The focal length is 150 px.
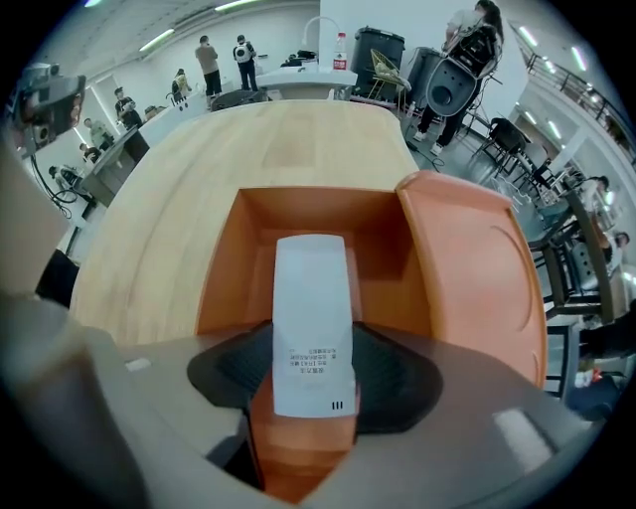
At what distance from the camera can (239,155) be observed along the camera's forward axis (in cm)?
20.7

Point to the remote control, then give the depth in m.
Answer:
(311, 298), 0.100 m

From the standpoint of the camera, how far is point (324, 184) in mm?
175

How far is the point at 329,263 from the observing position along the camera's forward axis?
0.108 metres

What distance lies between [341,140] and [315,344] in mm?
287

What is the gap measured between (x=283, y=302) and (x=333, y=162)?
0.632 feet

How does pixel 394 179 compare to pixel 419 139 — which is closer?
pixel 394 179

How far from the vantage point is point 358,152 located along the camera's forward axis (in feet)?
0.684

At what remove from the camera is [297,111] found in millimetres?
286

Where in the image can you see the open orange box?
(220,288)

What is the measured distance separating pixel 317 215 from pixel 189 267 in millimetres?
144

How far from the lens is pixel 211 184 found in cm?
18.1

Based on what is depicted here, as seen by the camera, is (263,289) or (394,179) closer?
(263,289)

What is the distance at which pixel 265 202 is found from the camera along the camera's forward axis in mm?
123

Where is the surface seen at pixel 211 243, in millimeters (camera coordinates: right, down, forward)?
(-113, -7, 143)

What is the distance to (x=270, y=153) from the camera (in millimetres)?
206

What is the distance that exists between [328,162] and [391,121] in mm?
272

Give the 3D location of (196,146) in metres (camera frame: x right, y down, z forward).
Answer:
(-0.259, -0.224, 0.234)

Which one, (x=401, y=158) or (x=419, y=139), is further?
(x=419, y=139)
